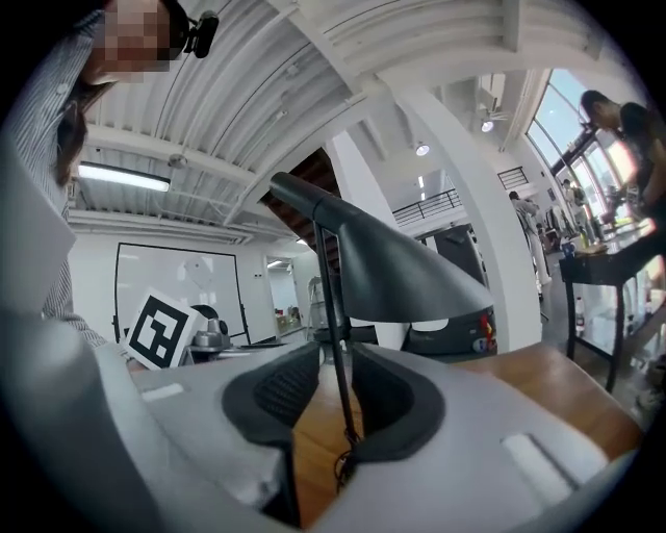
Query: Please identify which of pixel (190, 217) and pixel (283, 137) is nearest the camera. Format: JSON
Result: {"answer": "pixel (283, 137)"}
Query: I'm wondering how far pixel (283, 137) is from pixel (253, 230). Measure in m. Format: JSON
Result: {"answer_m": 1.94}
Query: What's the distance to pixel (253, 230) from the camera position (m)? Format: JSON
Result: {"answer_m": 2.96}
